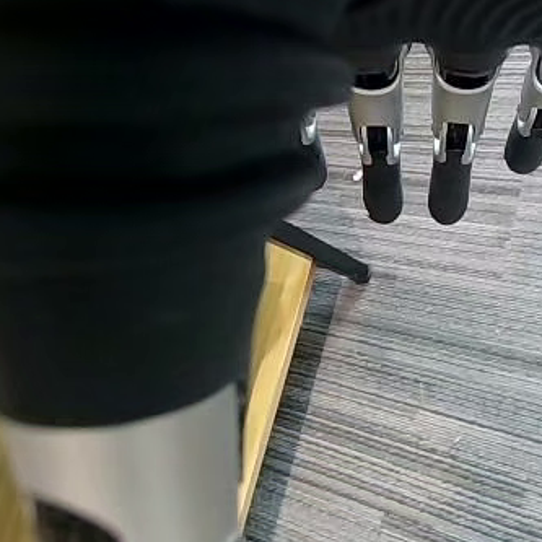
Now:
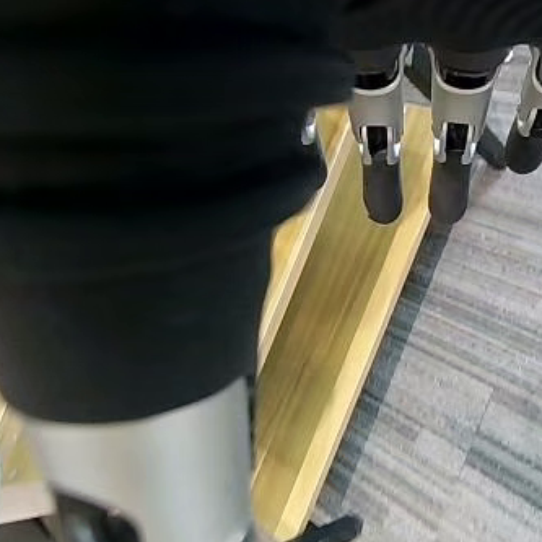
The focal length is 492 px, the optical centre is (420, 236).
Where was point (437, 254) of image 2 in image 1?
[311, 375]
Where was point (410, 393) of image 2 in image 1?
[299, 531]
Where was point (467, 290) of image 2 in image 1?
[346, 410]
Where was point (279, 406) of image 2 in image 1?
out of view
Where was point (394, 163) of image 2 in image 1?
on the gripper
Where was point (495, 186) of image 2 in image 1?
[361, 299]
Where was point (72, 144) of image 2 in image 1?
on the gripper
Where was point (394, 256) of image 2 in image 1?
[264, 393]
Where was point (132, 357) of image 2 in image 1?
on the gripper
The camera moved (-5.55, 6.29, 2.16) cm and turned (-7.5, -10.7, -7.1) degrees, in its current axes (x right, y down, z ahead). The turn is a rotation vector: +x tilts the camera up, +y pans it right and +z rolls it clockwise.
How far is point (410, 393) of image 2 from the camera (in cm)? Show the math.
Same point in image 1: (299, 531)
Lens distortion: small
With the camera's turn undone = (299, 531) rotated by (7.5, 10.7, 7.1) degrees = (369, 432)
Disparity in x = 369 - 410 = -41 px
Pixels from centre = 369 - 420 = -51 px
Depth = (focal length · move right - pixels from centre · move ahead) / disparity = (492 · (-5.55) - (-51) · 2.16) / (-41) = (-2730.6 - (-110.16)) / (-41) = -2620.44 / (-41) = 63.9 cm
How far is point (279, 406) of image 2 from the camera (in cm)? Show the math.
Same point in image 1: out of view, so can't triangulate
Depth by eye ≈ 60.7 cm
